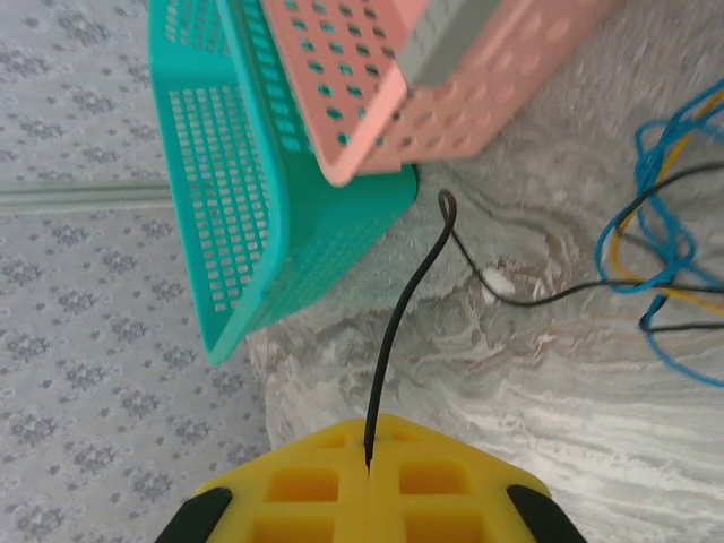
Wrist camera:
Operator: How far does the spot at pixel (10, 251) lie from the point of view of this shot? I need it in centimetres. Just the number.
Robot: 65.8
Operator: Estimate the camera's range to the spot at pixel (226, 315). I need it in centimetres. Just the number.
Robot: 39.6
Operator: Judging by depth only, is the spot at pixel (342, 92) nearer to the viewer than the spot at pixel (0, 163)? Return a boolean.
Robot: true
